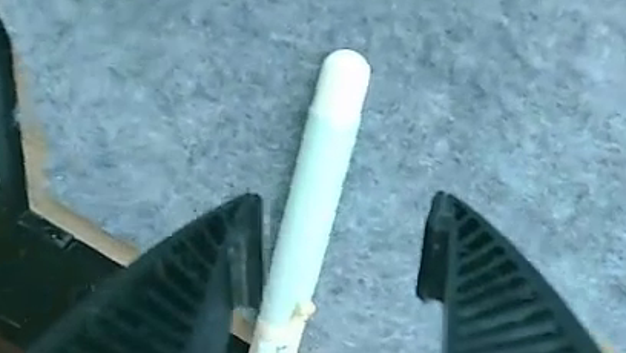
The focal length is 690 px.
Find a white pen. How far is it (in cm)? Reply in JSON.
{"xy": [316, 166], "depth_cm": 16.2}
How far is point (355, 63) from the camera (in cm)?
15.9
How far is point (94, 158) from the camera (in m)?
0.179
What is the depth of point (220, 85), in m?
0.170
